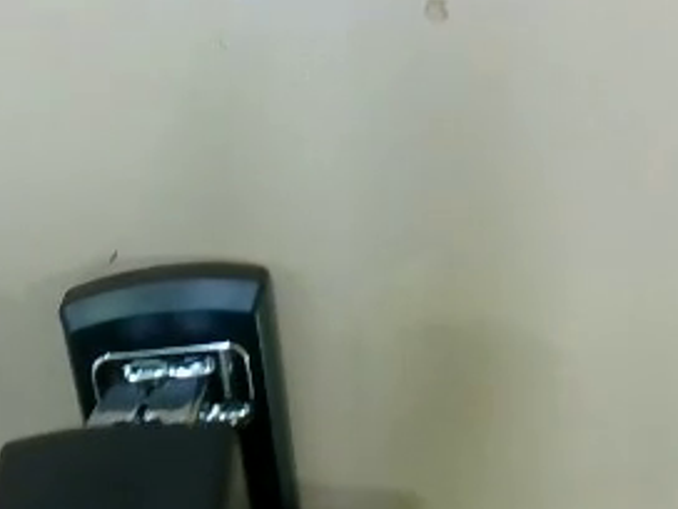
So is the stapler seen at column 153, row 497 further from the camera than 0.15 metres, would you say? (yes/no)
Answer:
No
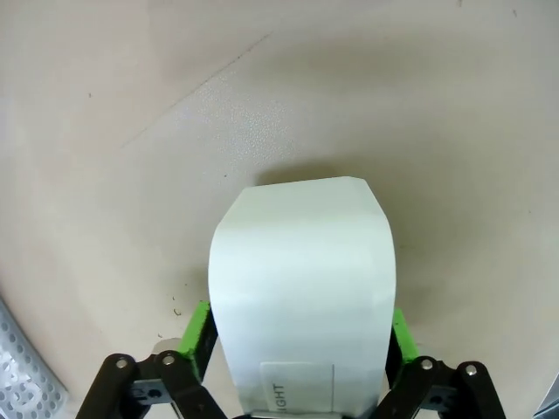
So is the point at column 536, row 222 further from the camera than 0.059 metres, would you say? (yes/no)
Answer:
Yes
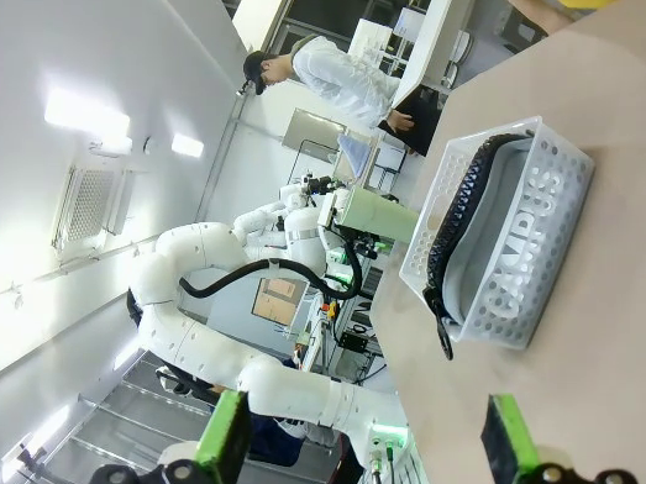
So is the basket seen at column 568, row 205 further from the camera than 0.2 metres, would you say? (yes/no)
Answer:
Yes
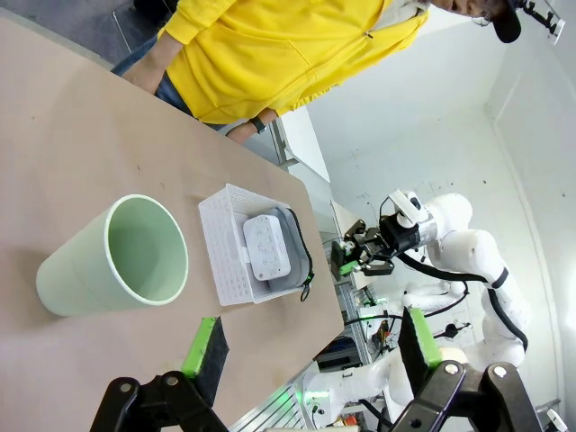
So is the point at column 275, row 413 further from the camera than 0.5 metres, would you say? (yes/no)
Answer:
Yes
